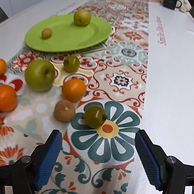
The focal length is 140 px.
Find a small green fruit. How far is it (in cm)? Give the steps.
Location: (95, 116)
Edge pixels: (90, 105), (99, 127)
Apparent size = sqrt((99 - 90)^2 + (127 - 105)^2) = 24 px
Real size ≈ 2.8 cm
Distance from the camera = focal length * real size / apparent size = 140 * 2.8 / 24 = 16.3 cm
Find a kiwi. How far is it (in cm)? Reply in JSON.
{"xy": [64, 110], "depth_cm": 16.5}
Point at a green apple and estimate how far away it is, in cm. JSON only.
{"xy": [40, 74], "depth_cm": 18.2}
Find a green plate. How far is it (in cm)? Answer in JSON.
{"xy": [64, 42], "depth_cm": 29.6}
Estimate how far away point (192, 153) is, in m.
0.152
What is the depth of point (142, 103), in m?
0.205
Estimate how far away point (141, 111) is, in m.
0.196
